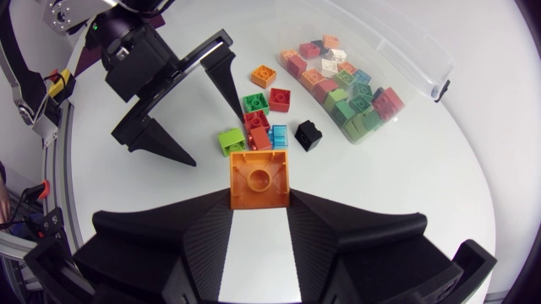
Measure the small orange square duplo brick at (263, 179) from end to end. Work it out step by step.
Actual size ≈ 3.0 cm
Opposite edges: (231, 181), (287, 178)
Size in pixels = sqrt((287 - 231)^2 + (181 - 178)^2) = 56 px
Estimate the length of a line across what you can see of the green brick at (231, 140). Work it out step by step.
Actual size ≈ 3.1 cm
Opposite edges: (221, 145), (244, 136)
Size in pixels = sqrt((244 - 221)^2 + (145 - 136)^2) = 25 px
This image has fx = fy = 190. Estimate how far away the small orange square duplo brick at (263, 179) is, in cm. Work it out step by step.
Depth = focal length * actual size / size in pixels = 190 * 3.0 / 56 = 10.2 cm
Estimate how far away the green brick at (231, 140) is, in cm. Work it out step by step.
Depth = focal length * actual size / size in pixels = 190 * 3.1 / 25 = 23.6 cm
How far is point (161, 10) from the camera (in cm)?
13.1
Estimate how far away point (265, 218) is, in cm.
22.9
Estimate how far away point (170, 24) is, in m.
0.445
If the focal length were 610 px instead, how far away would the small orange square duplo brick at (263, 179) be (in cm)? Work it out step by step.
Depth = focal length * actual size / size in pixels = 610 * 3.0 / 56 = 32.7 cm
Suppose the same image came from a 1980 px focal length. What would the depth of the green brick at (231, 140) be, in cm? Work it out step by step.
Depth = focal length * actual size / size in pixels = 1980 * 3.1 / 25 = 245.5 cm
